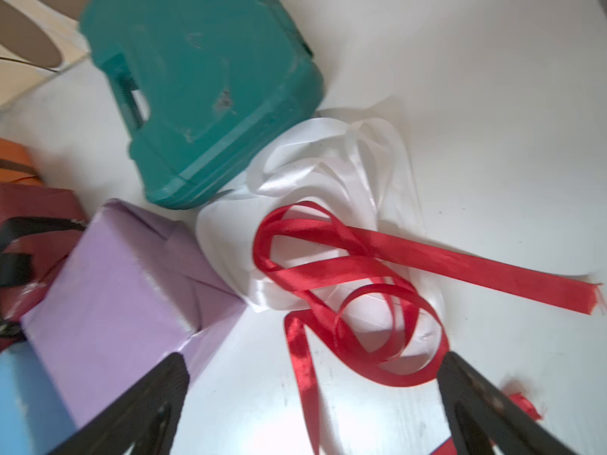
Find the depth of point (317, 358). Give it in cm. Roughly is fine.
23
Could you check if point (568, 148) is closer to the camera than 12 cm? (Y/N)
N
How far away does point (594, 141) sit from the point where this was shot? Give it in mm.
191
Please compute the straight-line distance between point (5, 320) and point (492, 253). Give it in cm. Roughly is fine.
43
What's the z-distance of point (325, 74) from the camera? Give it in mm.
259
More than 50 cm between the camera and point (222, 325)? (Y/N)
N
